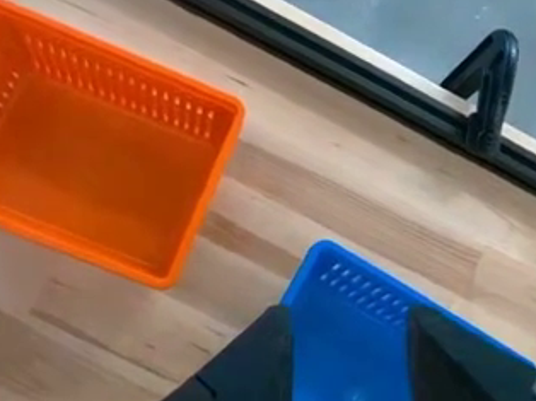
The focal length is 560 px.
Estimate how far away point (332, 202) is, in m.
0.39
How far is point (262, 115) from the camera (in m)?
0.39
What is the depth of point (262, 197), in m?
0.38
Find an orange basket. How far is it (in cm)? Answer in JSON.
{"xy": [65, 140], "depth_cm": 35.7}
